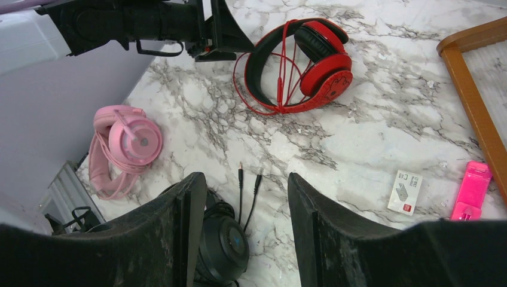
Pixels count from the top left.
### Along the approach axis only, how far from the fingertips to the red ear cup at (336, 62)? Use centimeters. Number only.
24.7

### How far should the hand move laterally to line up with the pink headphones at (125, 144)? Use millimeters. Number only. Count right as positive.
-243

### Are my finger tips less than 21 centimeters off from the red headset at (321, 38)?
nope

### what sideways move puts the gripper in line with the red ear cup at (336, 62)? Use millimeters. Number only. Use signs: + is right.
123

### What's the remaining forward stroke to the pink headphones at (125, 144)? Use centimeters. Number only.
23.9

